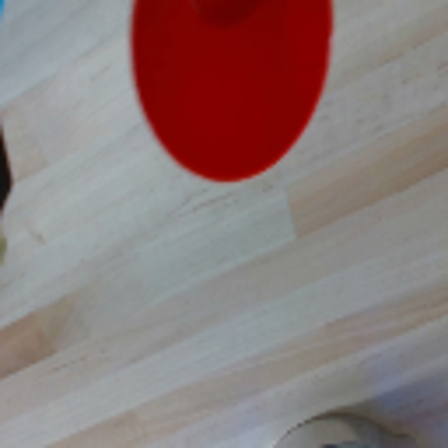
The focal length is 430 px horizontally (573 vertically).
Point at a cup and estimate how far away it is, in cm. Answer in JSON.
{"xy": [232, 78], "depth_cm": 21.3}
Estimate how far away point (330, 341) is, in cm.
34.9
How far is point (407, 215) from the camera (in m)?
0.295
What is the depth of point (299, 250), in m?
0.306
